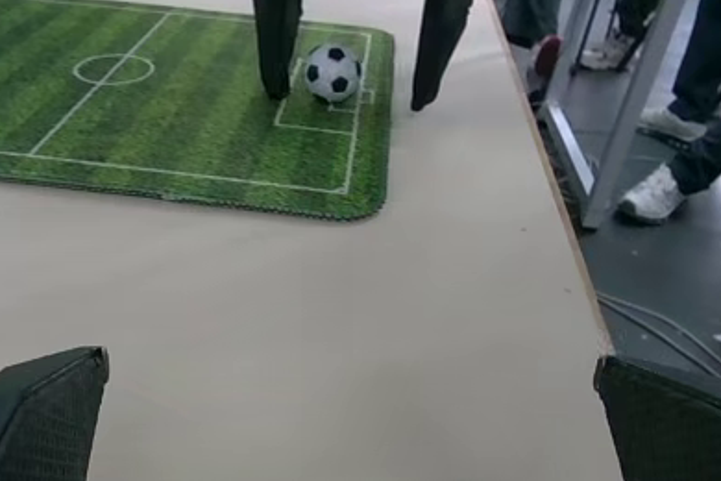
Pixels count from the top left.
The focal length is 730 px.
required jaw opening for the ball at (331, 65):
2.2 centimetres
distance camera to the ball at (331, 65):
28.1 centimetres
